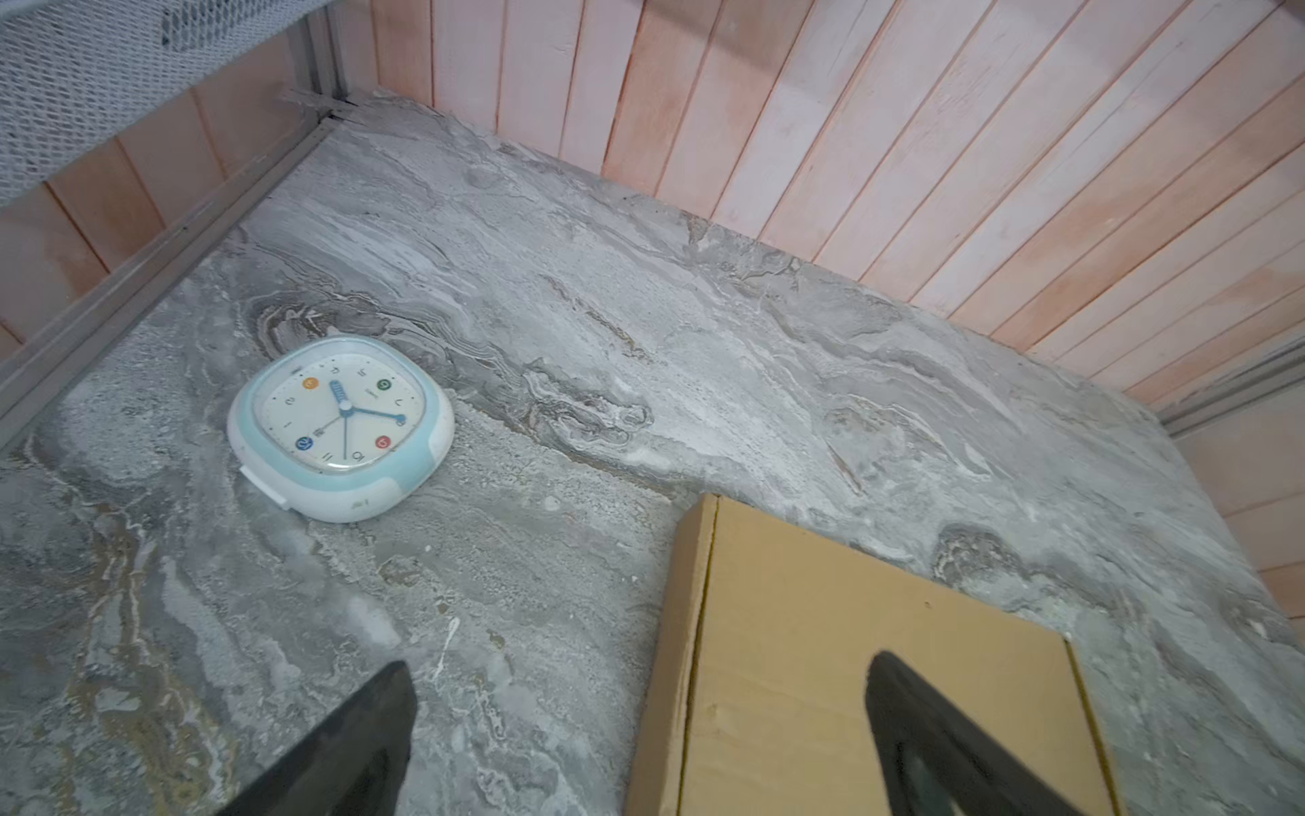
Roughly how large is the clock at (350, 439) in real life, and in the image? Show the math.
Physical size ~ 10.0 cm
Opposite edges: (276, 360), (403, 497)
Size in pixels = sqrt((403 - 276)**2 + (497 - 360)**2) = 187 px
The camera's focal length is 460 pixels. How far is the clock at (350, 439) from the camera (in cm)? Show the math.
Depth = focal length * physical size / size in pixels = 460 * 10.0 / 187 = 24.6 cm
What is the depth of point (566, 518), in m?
0.30
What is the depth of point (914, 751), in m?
0.08
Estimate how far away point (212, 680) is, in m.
0.21
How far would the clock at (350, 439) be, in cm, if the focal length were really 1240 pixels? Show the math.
Depth = focal length * physical size / size in pixels = 1240 * 10.0 / 187 = 66.3 cm
